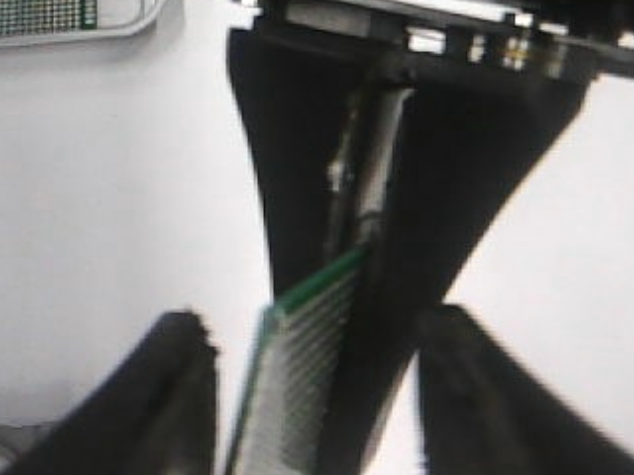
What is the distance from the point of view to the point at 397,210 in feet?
0.45

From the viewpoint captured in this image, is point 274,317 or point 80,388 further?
point 80,388

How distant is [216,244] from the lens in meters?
0.32

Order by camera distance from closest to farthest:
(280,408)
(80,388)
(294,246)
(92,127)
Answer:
(280,408)
(294,246)
(80,388)
(92,127)

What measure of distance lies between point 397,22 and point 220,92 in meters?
0.21

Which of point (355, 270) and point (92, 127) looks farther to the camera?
point (92, 127)

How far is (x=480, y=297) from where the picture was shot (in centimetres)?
31.5

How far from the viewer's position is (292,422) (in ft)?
0.44

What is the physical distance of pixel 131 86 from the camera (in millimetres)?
339

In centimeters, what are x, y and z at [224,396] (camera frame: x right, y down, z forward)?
(-2.8, 4.9, 30.5)

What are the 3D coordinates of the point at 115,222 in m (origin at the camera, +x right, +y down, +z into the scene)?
(-0.067, -0.005, 0.322)

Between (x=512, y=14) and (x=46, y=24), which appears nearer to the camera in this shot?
(x=512, y=14)

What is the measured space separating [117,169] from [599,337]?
0.545 feet

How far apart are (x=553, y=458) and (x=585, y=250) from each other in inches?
9.47

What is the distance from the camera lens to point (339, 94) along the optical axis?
0.440 ft

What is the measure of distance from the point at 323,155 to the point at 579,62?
1.47 inches

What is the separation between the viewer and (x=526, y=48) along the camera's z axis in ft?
0.41

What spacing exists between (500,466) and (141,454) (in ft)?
0.11

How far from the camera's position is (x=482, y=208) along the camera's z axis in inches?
5.27

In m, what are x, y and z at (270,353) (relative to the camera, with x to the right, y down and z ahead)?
(-0.005, 0.013, 0.110)

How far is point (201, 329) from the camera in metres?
0.11

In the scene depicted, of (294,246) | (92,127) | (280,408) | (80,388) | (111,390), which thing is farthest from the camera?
(92,127)

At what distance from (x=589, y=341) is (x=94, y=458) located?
0.25 meters
